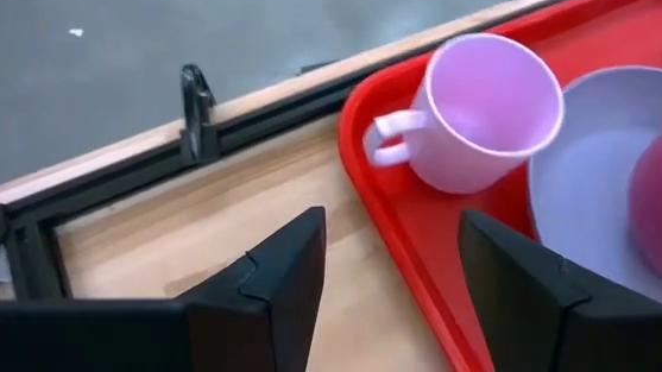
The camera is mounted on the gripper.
> how far sideways is the clamp from the tool tip
I need it in cm.
12.7 centimeters left
> How far forward is the lavender cup, measured from the fingertips along where the gripper points, in cm?
roughly 20.4 centimeters
> Tell me the sideways offset of the lavender cup relative to the end effector. I need it in cm.
8.1 centimeters right
